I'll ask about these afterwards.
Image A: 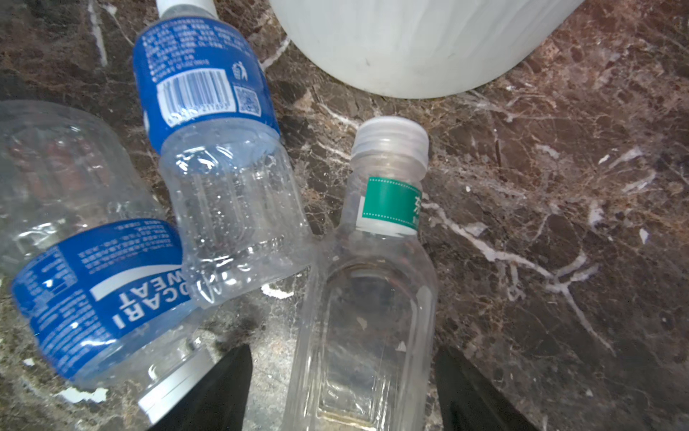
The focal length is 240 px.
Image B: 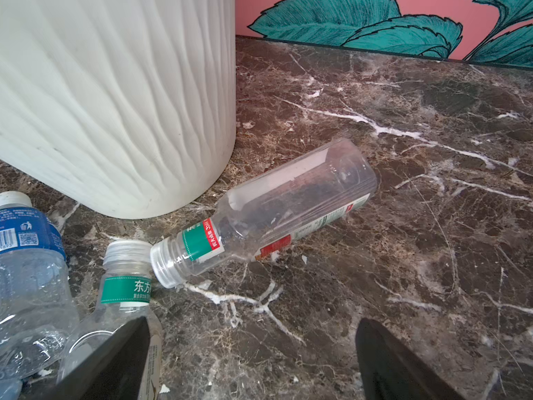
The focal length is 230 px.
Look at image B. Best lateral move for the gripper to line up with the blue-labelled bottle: left.
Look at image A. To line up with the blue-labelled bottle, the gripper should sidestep left.
